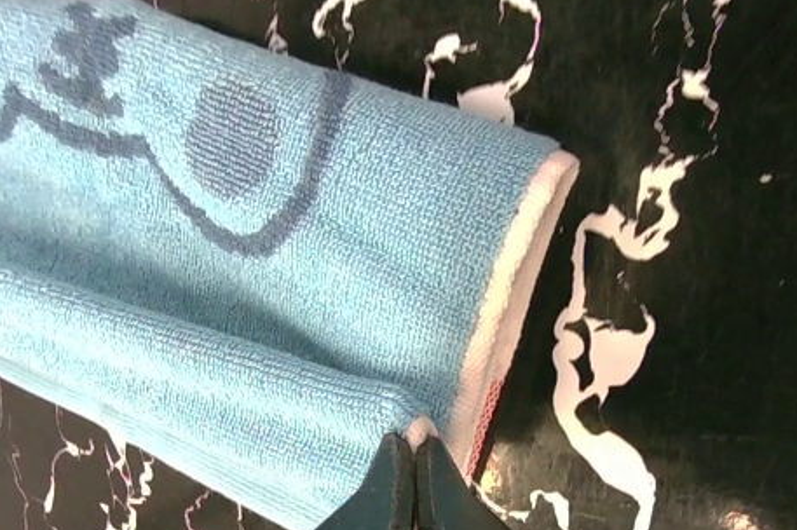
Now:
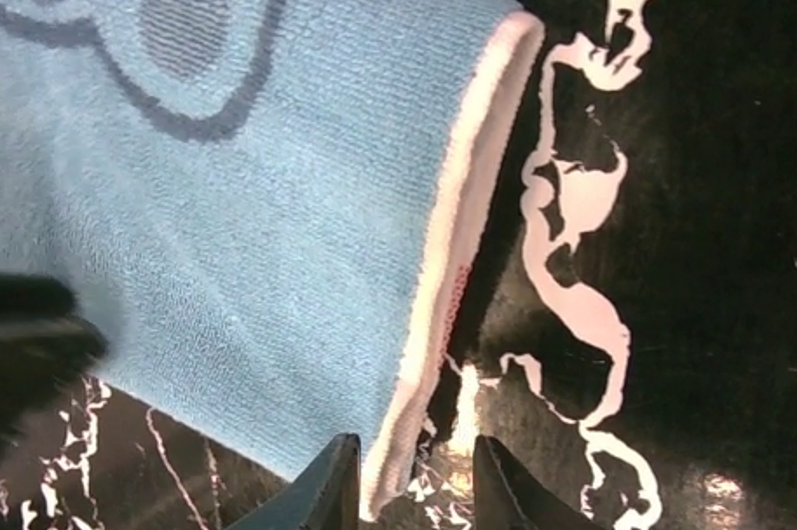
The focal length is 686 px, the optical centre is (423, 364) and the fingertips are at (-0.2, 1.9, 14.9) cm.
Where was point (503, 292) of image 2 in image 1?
[533, 433]
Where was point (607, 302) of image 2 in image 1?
[635, 452]
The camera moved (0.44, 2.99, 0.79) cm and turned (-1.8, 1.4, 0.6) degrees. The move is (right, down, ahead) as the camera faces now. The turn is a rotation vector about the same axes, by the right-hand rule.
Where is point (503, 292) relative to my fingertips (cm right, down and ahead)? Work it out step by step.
In image 1: (533, 433)
Lens distortion: small
Without the rotation = (533, 433) rotated by (1.8, -1.4, -0.6) degrees = (516, 410)
Disparity in y = 410 - 292 = 118 px
Pixels from centre = 410 - 364 = 46 px
Depth = (focal length · move down - pixels from centre · move ahead) / disparity = (686 · 2.99 - 46 · 0.79) / 118 = (2051.14 - 36.34) / 118 = 2014.8 / 118 = 17.1 cm
Right of the camera = (x - centre x) · depth / focal length = (503 - 423) · 17.1 / 686 = 2.0 cm
Down from the camera = (y - centre y) · depth / focal length = (292 - 364) · 17.1 / 686 = -1.8 cm
From the fingertips = (right, down, depth) - fingertips = (2.0, -1.8, 17.1) - (-0.2, 1.9, 14.9) = (2.2, -3.7, 2.2) cm
Between the fingers? no
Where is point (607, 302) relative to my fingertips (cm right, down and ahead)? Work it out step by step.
In image 1: (635, 452)
Lens distortion: small
Without the rotation = (635, 452) rotated by (1.8, -1.4, -0.6) degrees = (617, 428)
Disparity in y = 428 - 302 = 126 px
Pixels from centre = 428 - 364 = 64 px
Depth = (focal length · move down - pixels from centre · move ahead) / disparity = (686 · 2.99 - 64 · 0.79) / 126 = (2051.14 - 50.56) / 126 = 2000.58 / 126 = 15.9 cm
Right of the camera = (x - centre x) · depth / focal length = (607 - 423) · 15.9 / 686 = 4.3 cm
Down from the camera = (y - centre y) · depth / focal length = (302 - 364) · 15.9 / 686 = -1.4 cm
From the fingertips = (right, down, depth) - fingertips = (4.3, -1.4, 15.9) - (-0.2, 1.9, 14.9) = (4.5, -3.3, 1.0) cm
Between the fingers? no
